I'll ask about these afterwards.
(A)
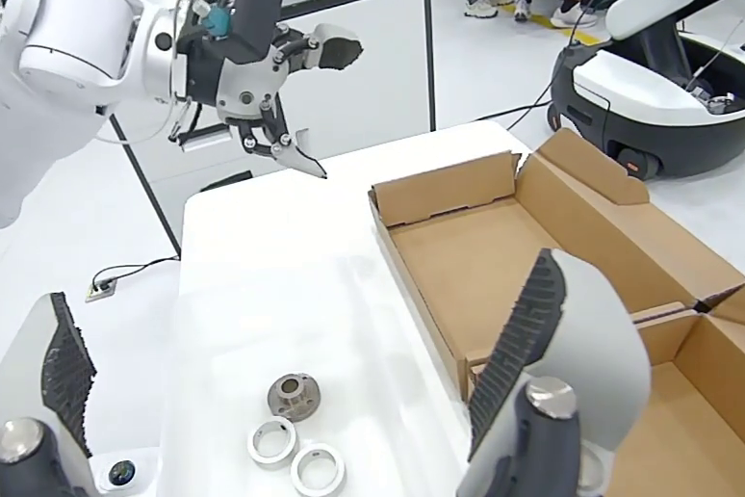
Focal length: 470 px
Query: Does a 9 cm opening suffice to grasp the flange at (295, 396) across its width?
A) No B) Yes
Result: B) Yes
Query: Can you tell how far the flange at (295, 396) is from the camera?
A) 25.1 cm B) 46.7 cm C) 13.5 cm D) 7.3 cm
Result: B) 46.7 cm
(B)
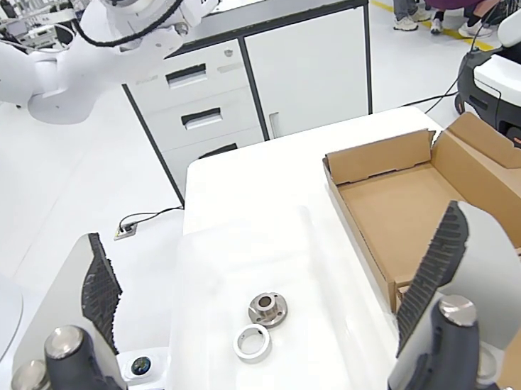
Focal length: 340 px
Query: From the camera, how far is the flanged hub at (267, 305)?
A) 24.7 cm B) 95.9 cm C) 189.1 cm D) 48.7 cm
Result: D) 48.7 cm
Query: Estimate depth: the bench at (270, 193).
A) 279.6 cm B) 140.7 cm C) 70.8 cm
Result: C) 70.8 cm
